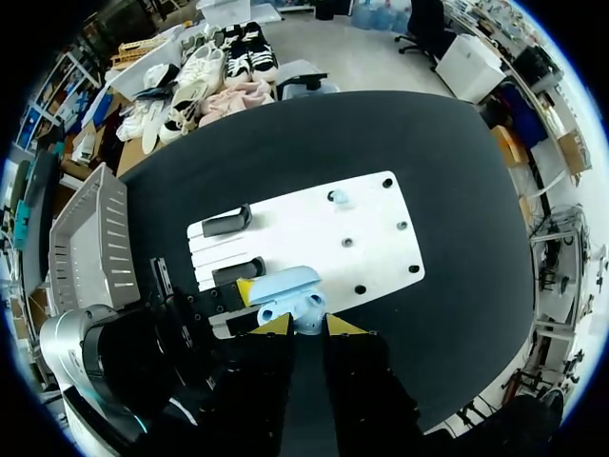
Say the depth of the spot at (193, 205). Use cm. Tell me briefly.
The range from the camera to the spot at (193, 205) is 25.2 centimetres.

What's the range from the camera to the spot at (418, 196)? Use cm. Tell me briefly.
Looking through the camera, the spot at (418, 196) is about 26.4 centimetres away.

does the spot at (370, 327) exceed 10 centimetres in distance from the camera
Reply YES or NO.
YES

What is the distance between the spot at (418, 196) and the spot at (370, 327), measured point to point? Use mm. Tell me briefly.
The estimated distance from the spot at (370, 327) to the spot at (418, 196) is 201 millimetres.

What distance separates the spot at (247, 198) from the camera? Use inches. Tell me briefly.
From the viewpoint of this photo, the spot at (247, 198) is 10.0 inches away.

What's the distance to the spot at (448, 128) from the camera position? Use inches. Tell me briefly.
The camera is separated from the spot at (448, 128) by 11.3 inches.

